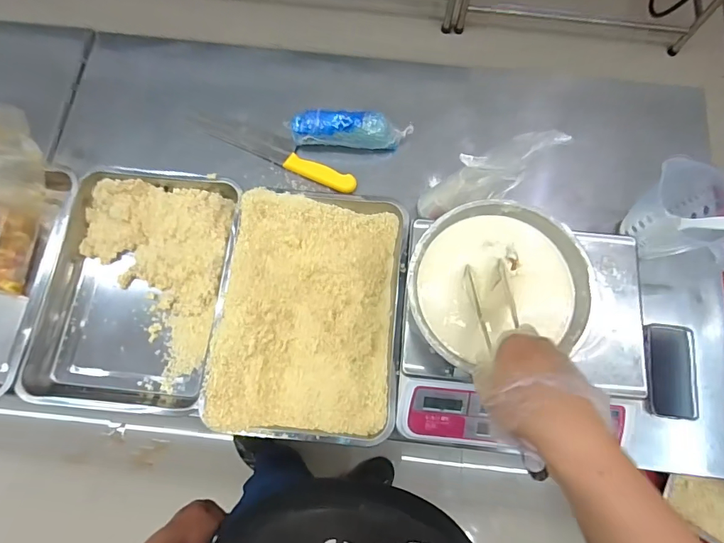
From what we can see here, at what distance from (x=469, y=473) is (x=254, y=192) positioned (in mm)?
1168

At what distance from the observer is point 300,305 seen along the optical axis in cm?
68.5

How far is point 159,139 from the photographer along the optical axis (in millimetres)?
775

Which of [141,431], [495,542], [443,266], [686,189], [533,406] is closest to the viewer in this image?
[533,406]

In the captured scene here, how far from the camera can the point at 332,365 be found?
65.2 centimetres

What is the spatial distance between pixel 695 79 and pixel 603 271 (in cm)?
173.3

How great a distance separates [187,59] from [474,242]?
1.974 ft

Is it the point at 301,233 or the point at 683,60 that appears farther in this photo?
the point at 683,60

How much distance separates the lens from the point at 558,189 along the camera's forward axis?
30.85 inches

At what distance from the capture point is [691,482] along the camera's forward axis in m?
0.99

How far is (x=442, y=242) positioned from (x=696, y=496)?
96.9cm

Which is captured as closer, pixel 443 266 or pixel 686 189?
pixel 443 266

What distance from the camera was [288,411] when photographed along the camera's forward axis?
25.34 inches

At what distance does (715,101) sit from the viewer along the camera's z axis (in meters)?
1.74

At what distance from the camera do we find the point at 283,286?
685 mm

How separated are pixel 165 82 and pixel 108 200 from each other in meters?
0.23

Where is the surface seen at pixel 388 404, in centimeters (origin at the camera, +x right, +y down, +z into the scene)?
(3.9, 19.5, 63.1)

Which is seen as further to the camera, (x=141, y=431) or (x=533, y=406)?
(x=141, y=431)

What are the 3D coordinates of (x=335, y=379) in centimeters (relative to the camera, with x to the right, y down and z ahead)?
(-4.0, 16.3, 64.6)

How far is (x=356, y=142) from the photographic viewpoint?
2.431ft

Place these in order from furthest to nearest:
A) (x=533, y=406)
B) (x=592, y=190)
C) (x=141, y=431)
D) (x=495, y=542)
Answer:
(x=141, y=431) → (x=495, y=542) → (x=592, y=190) → (x=533, y=406)

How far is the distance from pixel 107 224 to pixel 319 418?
1.580 ft

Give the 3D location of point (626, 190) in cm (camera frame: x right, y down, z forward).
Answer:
(45.6, -13.9, 72.9)
